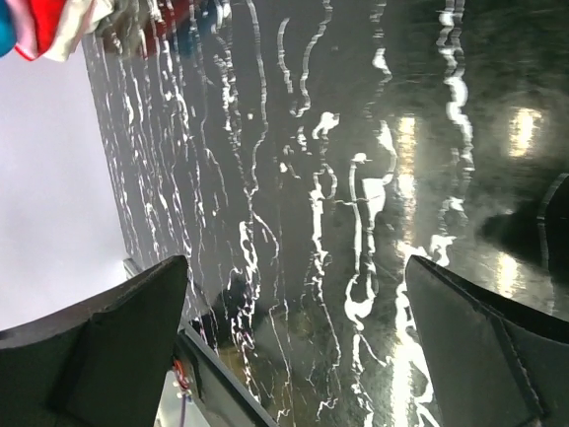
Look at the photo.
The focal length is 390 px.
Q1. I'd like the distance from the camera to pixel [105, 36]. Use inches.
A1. I'd say 21.5 in.

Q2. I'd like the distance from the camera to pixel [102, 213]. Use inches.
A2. I'd say 31.5 in.

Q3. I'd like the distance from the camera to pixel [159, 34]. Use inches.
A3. I'd say 14.9 in.

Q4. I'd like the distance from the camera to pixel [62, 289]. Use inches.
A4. I'd say 31.4 in.

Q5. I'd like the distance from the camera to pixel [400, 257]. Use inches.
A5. I'd say 7.4 in.

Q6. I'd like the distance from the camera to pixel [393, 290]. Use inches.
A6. I'd say 7.8 in.

